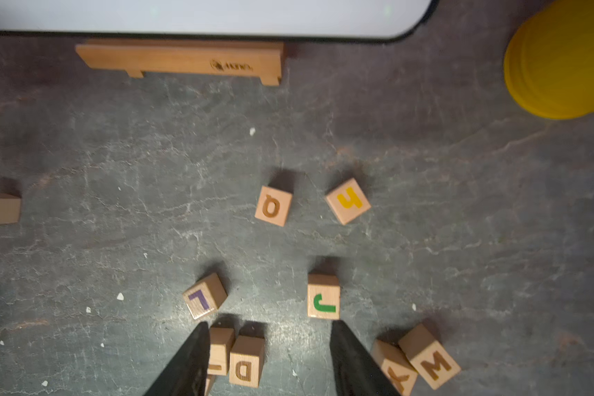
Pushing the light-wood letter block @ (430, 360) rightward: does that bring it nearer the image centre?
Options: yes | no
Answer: no
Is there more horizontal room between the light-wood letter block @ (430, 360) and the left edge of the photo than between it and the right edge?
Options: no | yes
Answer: yes
